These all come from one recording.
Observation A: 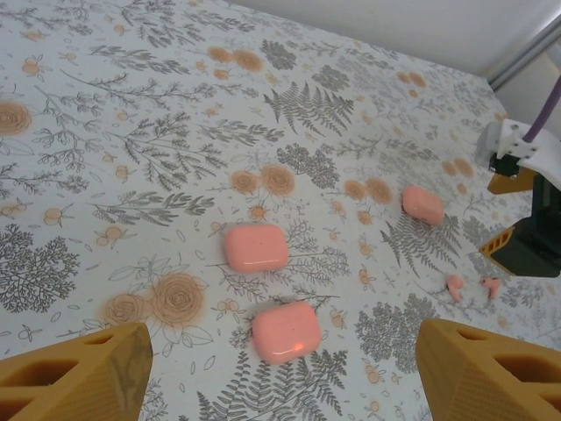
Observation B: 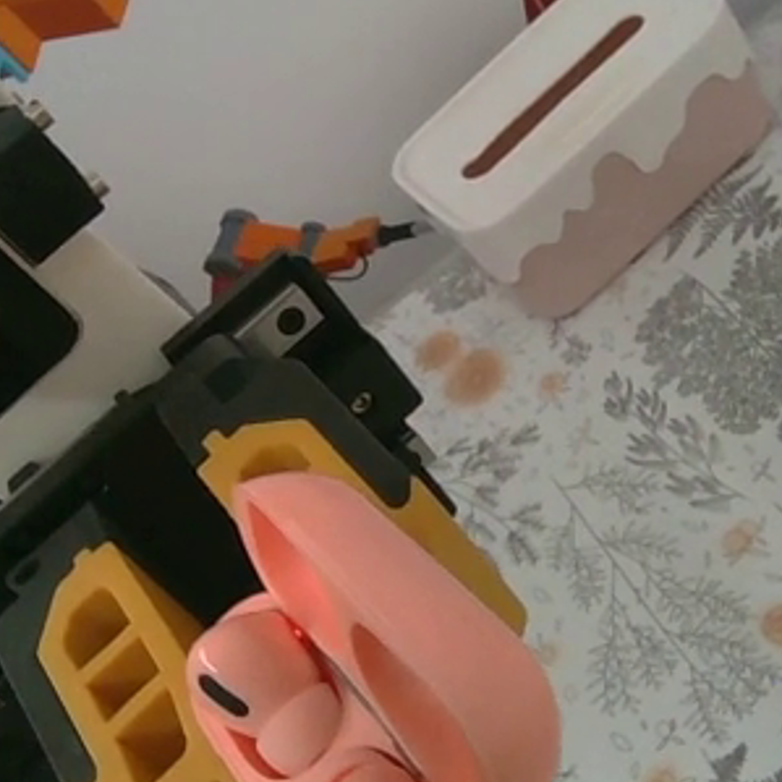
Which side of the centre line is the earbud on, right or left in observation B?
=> left
